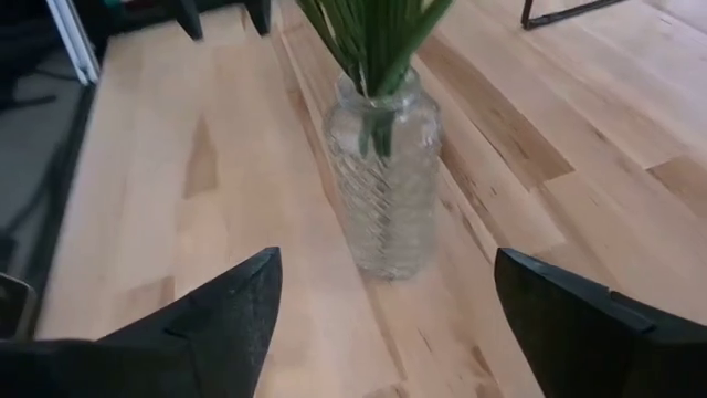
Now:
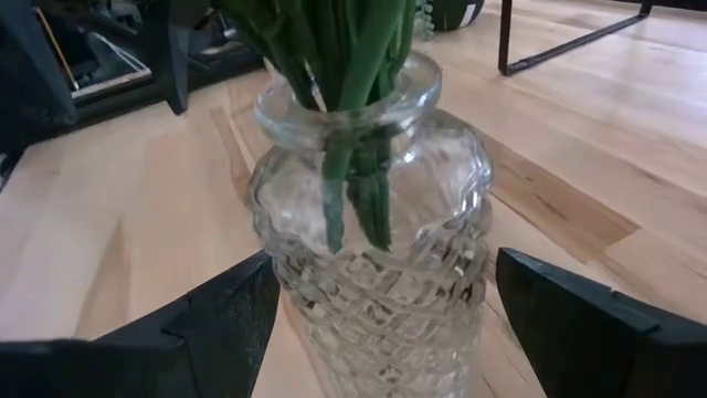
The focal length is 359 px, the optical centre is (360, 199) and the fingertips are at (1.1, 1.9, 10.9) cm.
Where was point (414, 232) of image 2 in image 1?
[402, 151]
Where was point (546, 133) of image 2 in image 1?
[537, 88]
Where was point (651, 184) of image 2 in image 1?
[596, 140]
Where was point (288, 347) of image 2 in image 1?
[326, 211]
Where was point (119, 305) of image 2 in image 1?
[212, 176]
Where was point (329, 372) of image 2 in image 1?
[351, 222]
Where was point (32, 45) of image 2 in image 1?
out of view
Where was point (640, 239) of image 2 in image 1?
[570, 178]
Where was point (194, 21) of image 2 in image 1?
out of view
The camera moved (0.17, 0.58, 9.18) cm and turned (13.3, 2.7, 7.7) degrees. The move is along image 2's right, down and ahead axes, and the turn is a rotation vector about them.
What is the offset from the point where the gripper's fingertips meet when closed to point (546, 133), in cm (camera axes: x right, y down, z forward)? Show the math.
Match in image 1: (537, 88)
Lens distortion: small
With the camera's turn undone = (537, 88) rotated by (-13.3, -2.7, -7.7) degrees = (499, 156)
Disparity in x = 499 − 546 = -47 px
Pixels from centre = 499 − 360 = 139 px
Depth = (focal length × move right − pixels from centre × move ahead) ÷ disparity = (359 × 0.17 − 139 × 9.18) ÷ (-47) = (61.03 − 1276.02) ÷ (-47) = -1214.99 ÷ (-47) = 25.9 cm
Right of the camera = (x − centre x) × depth ÷ focal length = (546 − 360) × 25.9 ÷ 359 = 13.4 cm
Down from the camera = (y − centre y) × depth ÷ focal length = (133 − 199) × 25.9 ÷ 359 = -4.8 cm
From the fingertips = (right, down, depth) − fingertips = (13.4, -4.8, 25.9) − (1.1, 1.9, 10.9) = (12.3, -6.7, 15.0) cm
Between the fingers? no
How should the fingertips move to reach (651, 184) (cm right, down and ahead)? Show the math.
Match in image 1: (596, 140)
Lens distortion: small
With the camera's turn undone = (596, 140) rotated by (-13.3, -2.7, -7.7) degrees = (564, 196)
Disparity in x = 564 − 651 = -87 px
Pixels from centre = 564 − 360 = 204 px
Depth = (focal length × move right − pixels from centre × move ahead) ÷ disparity = (359 × 0.17 − 204 × 9.18) ÷ (-87) = (61.03 − 1872.72) ÷ (-87) = -1811.69 ÷ (-87) = 20.8 cm
Right of the camera ≈ 17.1 cm
Down from the camera ≈ -0.9 cm
From the fingertips = (right, down, depth) − fingertips = (17.1, -0.9, 20.8) − (1.1, 1.9, 10.9) = (16.0, -2.8, 9.9) cm
Between the fingers? no
